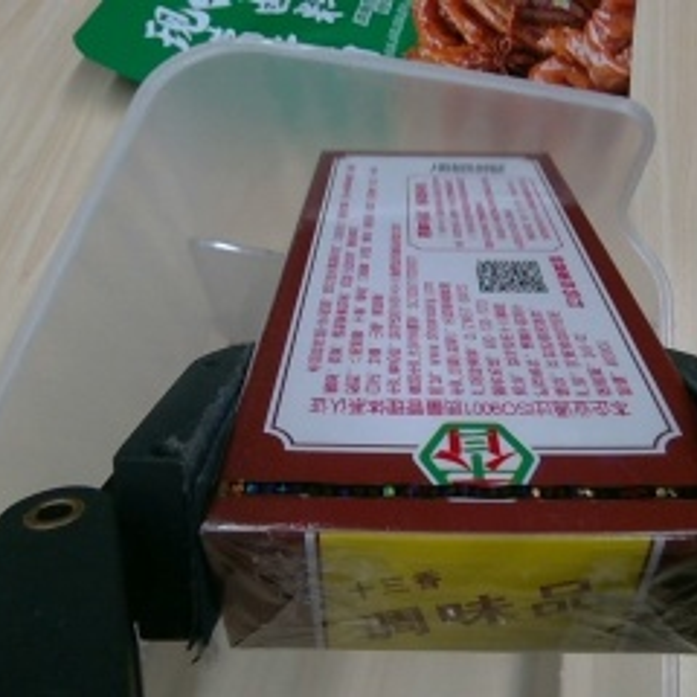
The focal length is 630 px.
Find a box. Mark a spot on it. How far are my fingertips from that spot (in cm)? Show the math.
Where the fingertips would meet: pixel (448, 390), depth ≈ 11.4 cm
Box: pixel (483, 500), depth ≈ 6.9 cm
Forward = object depth - fingertip depth = 6.9 - 11.4 = -4.5 cm
Right of the fingertips ≈ 0.0 cm
Down from the fingertips ≈ 0.9 cm
Straight-line distance = √(forward² + right² + down²) = √((-4.5)² + 0.0² + 0.9²) = 4.6 cm
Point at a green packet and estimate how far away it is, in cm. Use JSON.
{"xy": [135, 33], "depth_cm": 26.2}
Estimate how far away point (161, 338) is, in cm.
17.2
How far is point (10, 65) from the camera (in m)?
0.272
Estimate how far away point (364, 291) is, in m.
0.101
